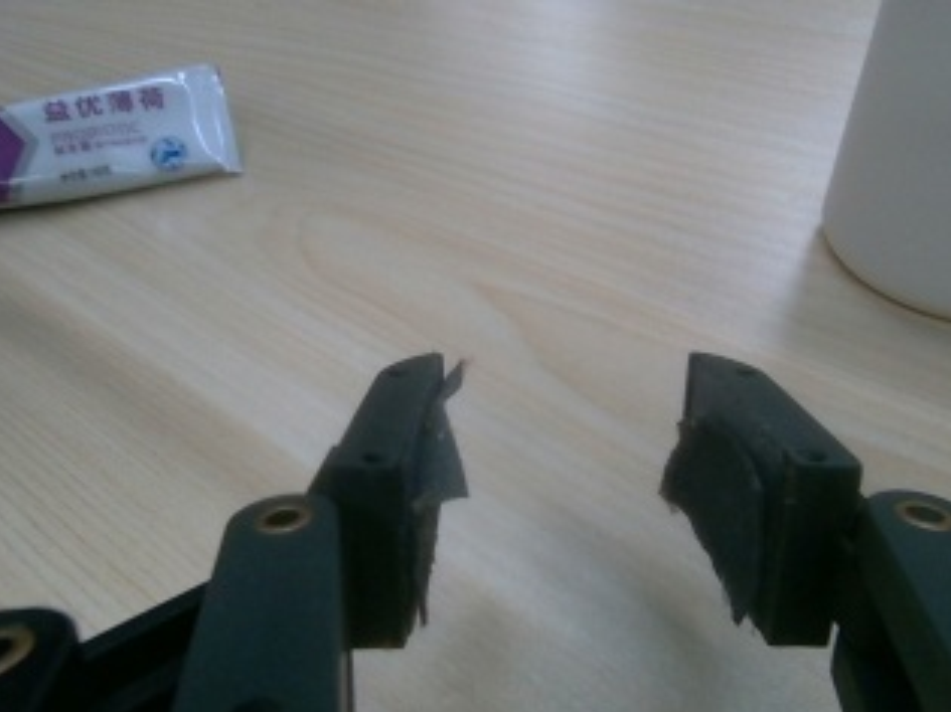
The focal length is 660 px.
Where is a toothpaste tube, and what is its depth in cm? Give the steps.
Position in the image: (137, 134)
Edges: (37, 99), (54, 200)
Size in pixels = √((54 - 37)² + (200 - 99)²) = 102 px
True size ≈ 3.5 cm
Depth = focal length × true size / size in pixels = 660 × 3.5 / 102 = 22.6 cm
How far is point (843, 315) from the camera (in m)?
0.167
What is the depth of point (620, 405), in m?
0.153
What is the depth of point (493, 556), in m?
0.129
